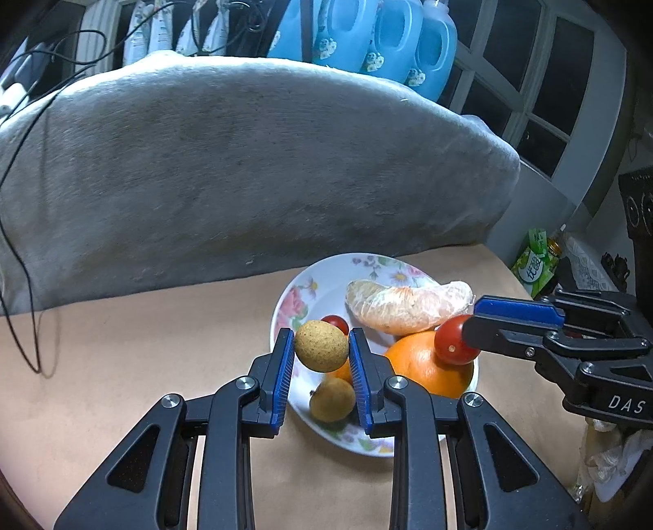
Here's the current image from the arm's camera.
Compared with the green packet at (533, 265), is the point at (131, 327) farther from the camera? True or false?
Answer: False
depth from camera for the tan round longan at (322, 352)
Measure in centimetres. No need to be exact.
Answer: The tan round longan at (322, 352) sits about 11 cm away.
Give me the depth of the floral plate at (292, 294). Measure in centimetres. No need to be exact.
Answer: Estimated at 19 cm.
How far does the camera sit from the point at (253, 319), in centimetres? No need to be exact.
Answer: The depth is 20 cm.
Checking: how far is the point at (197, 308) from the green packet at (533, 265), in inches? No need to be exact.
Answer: Roughly 29 in in a straight line.
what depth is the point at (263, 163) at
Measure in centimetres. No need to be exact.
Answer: 16 cm from the camera.
